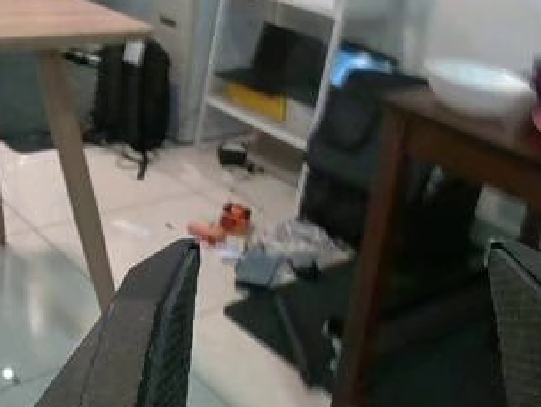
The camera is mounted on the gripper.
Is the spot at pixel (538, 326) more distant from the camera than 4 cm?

yes

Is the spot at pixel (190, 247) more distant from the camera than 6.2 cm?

yes

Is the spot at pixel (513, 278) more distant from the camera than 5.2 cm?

yes

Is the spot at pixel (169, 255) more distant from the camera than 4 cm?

yes

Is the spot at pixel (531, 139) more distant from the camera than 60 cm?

yes

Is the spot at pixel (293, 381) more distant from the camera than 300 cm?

no

